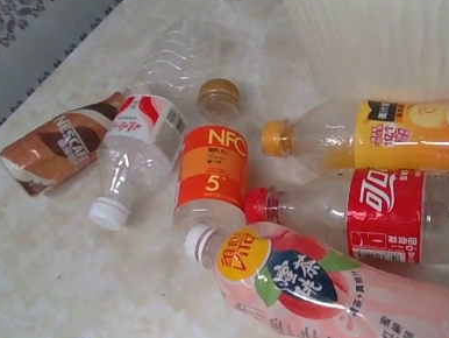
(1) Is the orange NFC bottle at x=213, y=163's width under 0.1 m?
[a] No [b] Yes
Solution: b
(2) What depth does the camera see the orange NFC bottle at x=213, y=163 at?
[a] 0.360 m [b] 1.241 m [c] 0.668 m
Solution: a
